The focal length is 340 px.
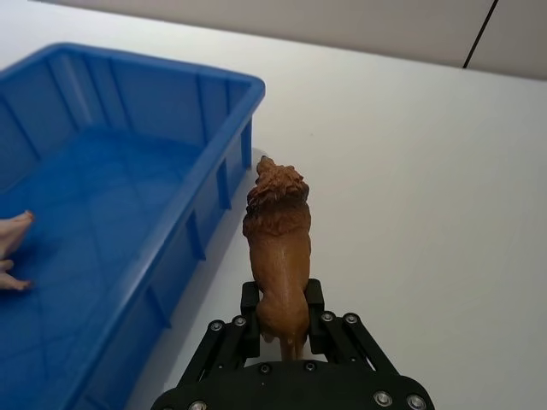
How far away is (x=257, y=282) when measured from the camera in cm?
16.2

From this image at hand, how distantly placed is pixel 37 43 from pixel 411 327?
1.716 feet

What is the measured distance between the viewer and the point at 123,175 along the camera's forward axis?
272 millimetres

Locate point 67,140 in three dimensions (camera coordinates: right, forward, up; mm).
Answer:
(-177, 289, 56)

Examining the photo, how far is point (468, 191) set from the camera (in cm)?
28.5

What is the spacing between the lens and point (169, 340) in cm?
19.2

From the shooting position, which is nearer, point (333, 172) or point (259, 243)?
point (259, 243)

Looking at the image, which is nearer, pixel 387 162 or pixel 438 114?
pixel 387 162

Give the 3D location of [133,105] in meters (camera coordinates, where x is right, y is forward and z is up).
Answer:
(-0.118, 0.285, 0.085)

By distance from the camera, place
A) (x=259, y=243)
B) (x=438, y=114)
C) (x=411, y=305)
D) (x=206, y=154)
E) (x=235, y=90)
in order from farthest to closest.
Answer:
1. (x=438, y=114)
2. (x=235, y=90)
3. (x=411, y=305)
4. (x=206, y=154)
5. (x=259, y=243)

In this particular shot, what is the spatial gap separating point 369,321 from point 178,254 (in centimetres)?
12.1

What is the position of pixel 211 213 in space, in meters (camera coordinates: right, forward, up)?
(-0.040, 0.223, -0.006)

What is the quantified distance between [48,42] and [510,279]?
0.56m

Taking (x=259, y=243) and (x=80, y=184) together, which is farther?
(x=80, y=184)

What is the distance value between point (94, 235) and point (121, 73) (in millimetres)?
130

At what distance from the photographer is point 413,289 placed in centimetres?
22.1

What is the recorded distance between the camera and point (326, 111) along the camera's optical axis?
352 mm

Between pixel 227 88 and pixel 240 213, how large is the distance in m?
0.09

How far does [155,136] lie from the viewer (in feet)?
0.99

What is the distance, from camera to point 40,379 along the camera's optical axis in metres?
0.17

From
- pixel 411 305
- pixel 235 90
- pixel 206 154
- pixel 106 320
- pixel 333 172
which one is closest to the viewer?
pixel 106 320

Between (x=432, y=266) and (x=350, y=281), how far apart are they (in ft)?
0.20

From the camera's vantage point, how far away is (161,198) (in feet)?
0.85
